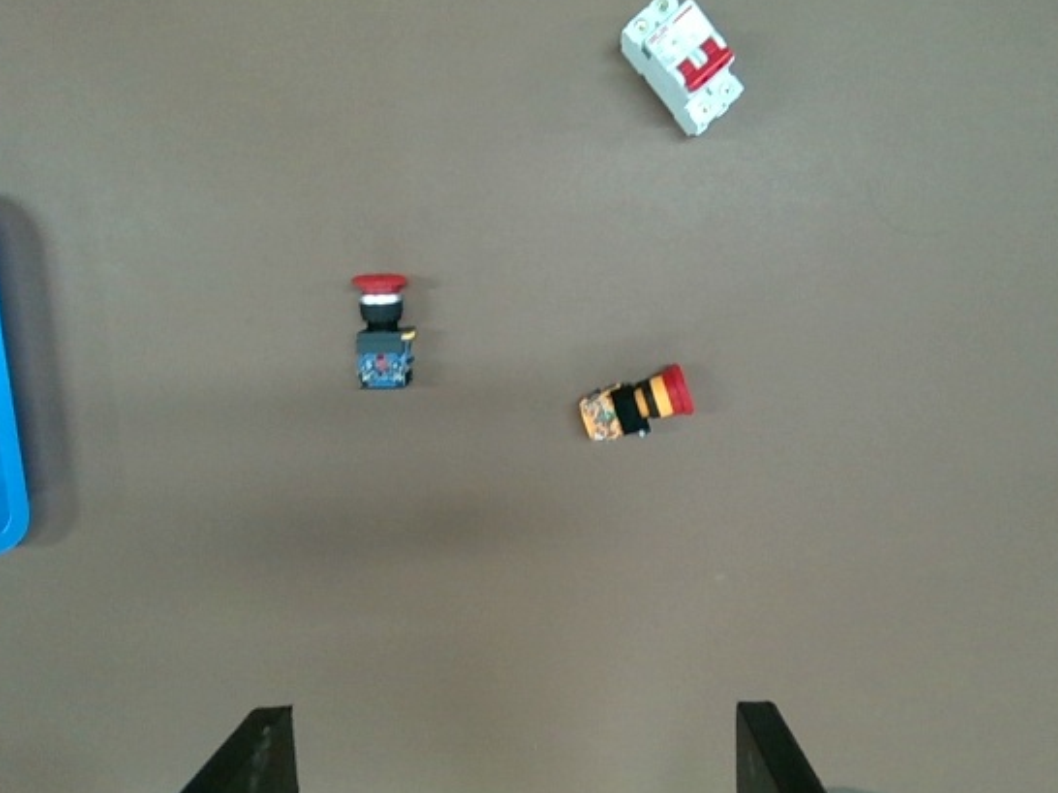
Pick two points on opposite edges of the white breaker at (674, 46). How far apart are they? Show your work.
Real span ≈ 7.8 cm
Endpoints: (645, 10), (726, 112)
Apparent span = √((726 - 645)² + (112 - 10)²) = 130 px
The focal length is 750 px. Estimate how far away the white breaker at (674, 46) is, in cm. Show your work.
Distance = focal length · real span / apparent span = 750 · 7.8 / 130 = 45.0 cm
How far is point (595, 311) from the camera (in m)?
0.540
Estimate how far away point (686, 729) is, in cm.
61.7
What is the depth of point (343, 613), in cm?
59.7
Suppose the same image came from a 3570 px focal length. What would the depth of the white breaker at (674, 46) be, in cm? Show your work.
Distance = focal length · real span / apparent span = 3570 · 7.8 / 130 = 214.2 cm
